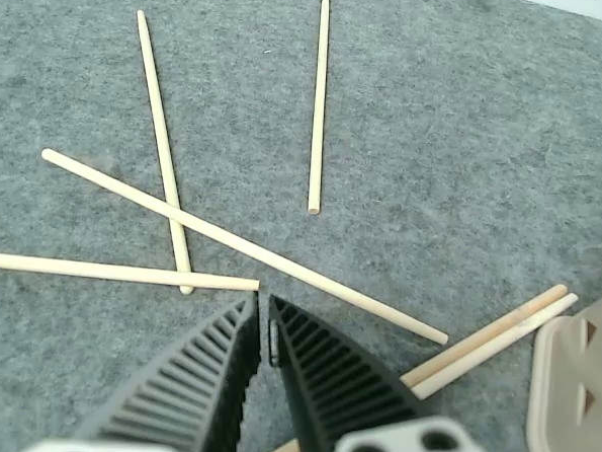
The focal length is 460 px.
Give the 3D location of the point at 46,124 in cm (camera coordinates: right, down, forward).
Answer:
(-12.5, -5.0, 22.8)

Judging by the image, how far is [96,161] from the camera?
219 millimetres

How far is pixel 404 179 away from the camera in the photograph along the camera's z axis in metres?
0.24

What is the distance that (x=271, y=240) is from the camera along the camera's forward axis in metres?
0.21

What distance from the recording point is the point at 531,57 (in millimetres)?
307

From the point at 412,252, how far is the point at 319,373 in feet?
0.41

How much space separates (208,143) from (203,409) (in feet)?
0.55

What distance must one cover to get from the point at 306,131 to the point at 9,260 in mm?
149

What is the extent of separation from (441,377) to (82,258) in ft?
0.51

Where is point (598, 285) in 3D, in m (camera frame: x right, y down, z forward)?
(0.141, 0.028, 0.215)

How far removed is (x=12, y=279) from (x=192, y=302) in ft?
0.23

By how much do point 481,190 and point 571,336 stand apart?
88 mm

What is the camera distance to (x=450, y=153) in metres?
0.25

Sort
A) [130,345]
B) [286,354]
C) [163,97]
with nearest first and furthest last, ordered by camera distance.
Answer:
[286,354] → [130,345] → [163,97]

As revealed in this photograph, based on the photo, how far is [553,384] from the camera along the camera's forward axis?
0.18 m

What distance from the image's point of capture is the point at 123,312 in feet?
0.59

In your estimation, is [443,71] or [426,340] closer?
[426,340]

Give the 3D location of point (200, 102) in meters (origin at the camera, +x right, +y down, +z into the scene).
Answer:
(-0.054, -0.066, 0.248)

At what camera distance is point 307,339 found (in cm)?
11.1

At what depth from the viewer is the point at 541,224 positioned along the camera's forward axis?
9.09 inches

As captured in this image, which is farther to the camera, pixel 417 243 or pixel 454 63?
pixel 454 63

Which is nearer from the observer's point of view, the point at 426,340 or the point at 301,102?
the point at 426,340

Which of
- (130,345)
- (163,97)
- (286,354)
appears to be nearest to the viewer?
(286,354)
